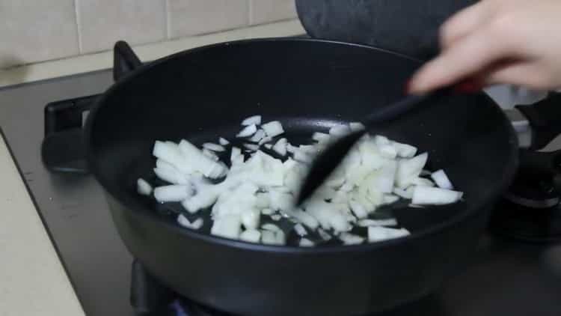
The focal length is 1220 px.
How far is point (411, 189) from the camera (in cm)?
86.1
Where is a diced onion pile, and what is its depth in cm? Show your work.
Position in the image: (283, 178)
Opposite edges: (139, 180), (460, 192)
Apparent size = √((460 − 139)² + (192 − 180)²) = 321 px
Real size ≈ 22.5 cm
Depth = focal length × real size / apparent size = 1220 × 22.5 / 321 = 85.5 cm
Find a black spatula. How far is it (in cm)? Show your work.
Position in the image: (350, 141)
Opposite edges: (296, 199), (449, 88)
Apparent size = √((449 − 296)² + (199 − 88)²) = 189 px
Real size ≈ 12.1 cm
Depth = focal length × real size / apparent size = 1220 × 12.1 / 189 = 78.1 cm
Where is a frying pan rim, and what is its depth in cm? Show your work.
Position in the image: (273, 247)
Opposite edges: (84, 136), (503, 190)
Apparent size = √((503 − 84)² + (190 − 136)²) = 422 px
Real size ≈ 24.0 cm
Depth = focal length × real size / apparent size = 1220 × 24.0 / 422 = 69.4 cm
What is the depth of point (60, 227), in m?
0.840
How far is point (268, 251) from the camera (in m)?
0.672
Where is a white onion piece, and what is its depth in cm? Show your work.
Position in the image: (434, 196)
Opposite edges: (413, 195), (461, 196)
Apparent size = √((461 − 413)² + (196 − 195)²) = 48 px
Real size ≈ 3.3 cm
Depth = focal length × real size / apparent size = 1220 × 3.3 / 48 = 83.9 cm
